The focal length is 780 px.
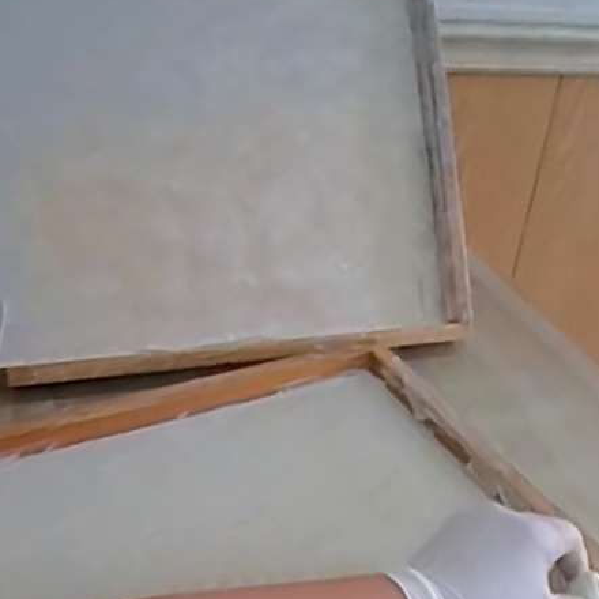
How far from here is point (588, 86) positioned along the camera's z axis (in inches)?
38.48

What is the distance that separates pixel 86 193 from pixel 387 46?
1.105 ft

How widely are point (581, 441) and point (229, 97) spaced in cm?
44.0

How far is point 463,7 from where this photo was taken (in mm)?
878

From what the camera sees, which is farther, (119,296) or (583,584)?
(119,296)

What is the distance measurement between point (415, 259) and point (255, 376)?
21.6 centimetres

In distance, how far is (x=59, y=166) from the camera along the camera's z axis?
67.5cm

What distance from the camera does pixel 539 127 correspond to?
98.4 cm

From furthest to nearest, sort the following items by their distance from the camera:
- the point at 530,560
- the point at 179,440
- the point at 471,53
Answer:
1. the point at 471,53
2. the point at 179,440
3. the point at 530,560

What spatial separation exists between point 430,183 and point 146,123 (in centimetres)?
28.8

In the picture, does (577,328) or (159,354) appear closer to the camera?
(159,354)

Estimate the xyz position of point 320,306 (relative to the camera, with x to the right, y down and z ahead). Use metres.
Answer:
(0.020, 0.006, 0.752)

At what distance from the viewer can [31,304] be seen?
2.266 feet

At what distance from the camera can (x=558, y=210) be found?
3.451 ft

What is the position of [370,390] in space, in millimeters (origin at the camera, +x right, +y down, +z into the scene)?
(60, 75, 670)

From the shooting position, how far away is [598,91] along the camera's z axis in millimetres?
987

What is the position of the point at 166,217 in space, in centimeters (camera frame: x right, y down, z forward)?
(-12.7, -7.9, 73.9)

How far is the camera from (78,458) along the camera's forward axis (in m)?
0.59

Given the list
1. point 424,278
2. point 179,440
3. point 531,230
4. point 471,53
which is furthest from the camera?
point 531,230

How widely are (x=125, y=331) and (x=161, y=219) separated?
11.4 cm

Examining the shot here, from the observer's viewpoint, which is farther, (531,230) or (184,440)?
(531,230)

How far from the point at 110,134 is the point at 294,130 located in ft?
0.61

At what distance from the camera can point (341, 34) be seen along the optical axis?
2.475 ft
